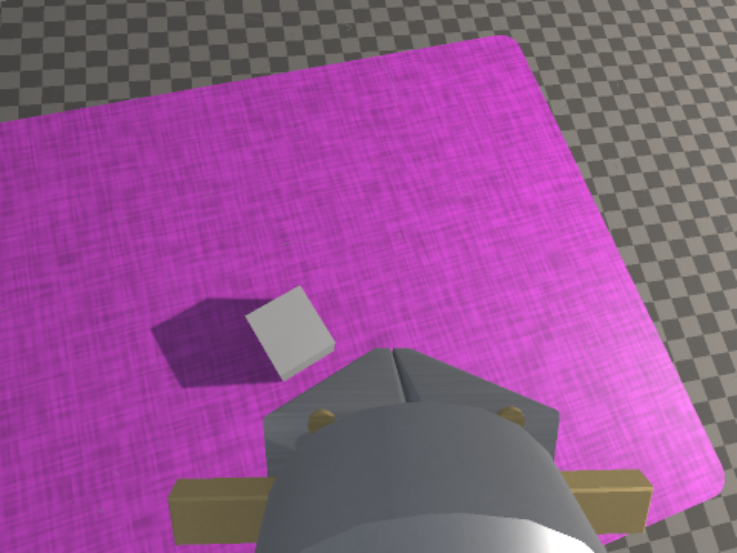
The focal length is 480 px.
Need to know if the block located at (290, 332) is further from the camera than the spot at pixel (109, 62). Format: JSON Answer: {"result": false}
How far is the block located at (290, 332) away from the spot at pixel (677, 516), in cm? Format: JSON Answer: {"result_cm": 23.1}
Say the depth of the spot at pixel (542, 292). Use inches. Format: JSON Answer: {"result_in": 11.3}
